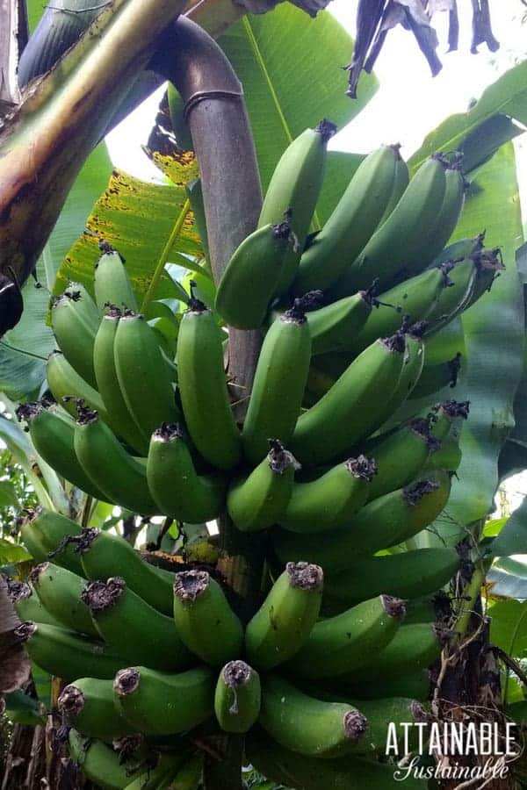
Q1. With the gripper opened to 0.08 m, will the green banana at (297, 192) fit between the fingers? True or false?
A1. True.

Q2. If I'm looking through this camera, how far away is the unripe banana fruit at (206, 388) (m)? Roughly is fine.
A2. Looks like 0.81 m.

